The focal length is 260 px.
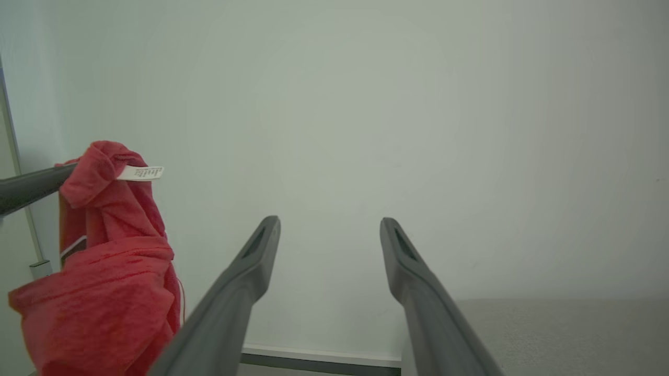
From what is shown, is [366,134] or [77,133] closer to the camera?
[366,134]

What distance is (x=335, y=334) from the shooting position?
730mm

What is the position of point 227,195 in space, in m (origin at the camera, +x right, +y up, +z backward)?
(-0.290, 0.034, -0.700)

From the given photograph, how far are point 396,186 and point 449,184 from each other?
117 millimetres

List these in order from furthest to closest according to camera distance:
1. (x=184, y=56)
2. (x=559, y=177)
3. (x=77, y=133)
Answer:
1. (x=77, y=133)
2. (x=184, y=56)
3. (x=559, y=177)

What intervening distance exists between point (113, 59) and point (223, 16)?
0.360 m

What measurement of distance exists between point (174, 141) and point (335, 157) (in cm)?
45.4

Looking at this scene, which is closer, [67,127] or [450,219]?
[450,219]

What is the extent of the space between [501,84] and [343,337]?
0.729 meters

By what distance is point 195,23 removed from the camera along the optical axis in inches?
24.55

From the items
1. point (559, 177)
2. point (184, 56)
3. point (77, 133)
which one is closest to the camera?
point (559, 177)

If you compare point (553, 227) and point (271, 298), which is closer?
point (553, 227)

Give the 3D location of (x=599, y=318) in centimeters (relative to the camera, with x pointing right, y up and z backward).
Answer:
(39.5, -16.4, -35.6)

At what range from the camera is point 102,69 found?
0.700 m

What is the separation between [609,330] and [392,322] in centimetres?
44.3

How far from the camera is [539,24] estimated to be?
0.474 m

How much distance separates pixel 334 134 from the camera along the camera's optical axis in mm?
610

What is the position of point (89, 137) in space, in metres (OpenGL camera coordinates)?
(-0.744, 0.215, -0.754)

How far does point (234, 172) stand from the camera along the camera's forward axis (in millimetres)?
681

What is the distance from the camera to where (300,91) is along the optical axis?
0.605m

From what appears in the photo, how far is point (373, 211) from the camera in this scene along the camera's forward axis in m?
0.630

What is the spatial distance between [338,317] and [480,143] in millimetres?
566

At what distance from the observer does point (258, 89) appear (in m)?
0.625
